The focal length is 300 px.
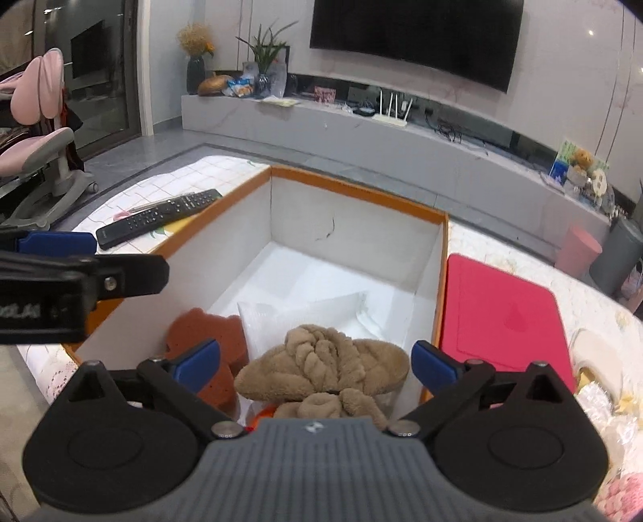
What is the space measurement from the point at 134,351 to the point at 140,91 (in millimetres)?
2447

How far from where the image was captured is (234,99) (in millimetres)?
1740

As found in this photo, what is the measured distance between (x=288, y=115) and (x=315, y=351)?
177.4 cm

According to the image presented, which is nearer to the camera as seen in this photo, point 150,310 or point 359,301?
point 150,310

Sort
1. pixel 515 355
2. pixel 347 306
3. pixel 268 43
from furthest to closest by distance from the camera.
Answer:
pixel 268 43
pixel 347 306
pixel 515 355

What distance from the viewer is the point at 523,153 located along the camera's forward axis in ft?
4.510

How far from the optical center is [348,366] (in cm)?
21.4

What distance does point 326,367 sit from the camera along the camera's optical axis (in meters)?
0.207

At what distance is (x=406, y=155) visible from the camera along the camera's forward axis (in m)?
1.504

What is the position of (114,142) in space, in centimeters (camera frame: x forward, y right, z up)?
(182.4, -160.3, 102.7)

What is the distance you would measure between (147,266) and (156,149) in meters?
2.125

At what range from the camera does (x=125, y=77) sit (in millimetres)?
1593

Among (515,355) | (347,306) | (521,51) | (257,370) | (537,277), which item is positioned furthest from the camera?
(521,51)

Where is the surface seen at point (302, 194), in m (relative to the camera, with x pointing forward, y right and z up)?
(0.342, -0.017, 0.089)

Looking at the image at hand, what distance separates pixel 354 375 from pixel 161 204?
407mm

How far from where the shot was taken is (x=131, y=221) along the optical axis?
1.308 feet

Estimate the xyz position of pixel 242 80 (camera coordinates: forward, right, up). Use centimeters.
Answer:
(178.4, -52.9, 135.9)

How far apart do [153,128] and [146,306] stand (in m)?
2.462

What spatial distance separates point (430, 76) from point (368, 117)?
0.471 metres

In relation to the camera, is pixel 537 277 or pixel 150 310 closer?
pixel 150 310

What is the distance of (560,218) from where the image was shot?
4.043 feet

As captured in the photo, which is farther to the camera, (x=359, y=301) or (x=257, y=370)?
(x=359, y=301)

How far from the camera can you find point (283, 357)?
21.1 centimetres
